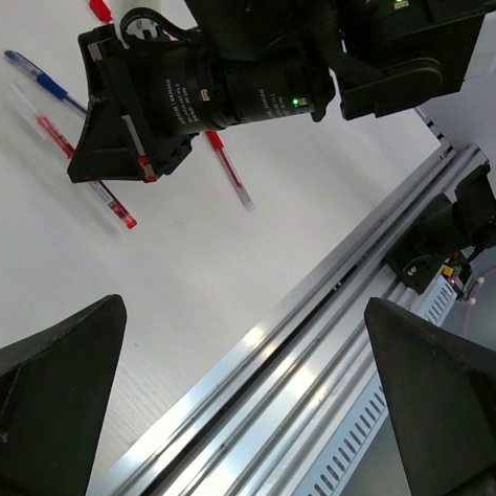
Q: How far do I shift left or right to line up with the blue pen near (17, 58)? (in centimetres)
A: left by 23.1 cm
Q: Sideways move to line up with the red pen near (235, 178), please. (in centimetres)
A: left by 2.2 cm
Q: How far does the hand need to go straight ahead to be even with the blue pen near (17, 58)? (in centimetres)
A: roughly 31.5 cm
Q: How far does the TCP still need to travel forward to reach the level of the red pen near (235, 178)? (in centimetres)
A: roughly 28.9 cm
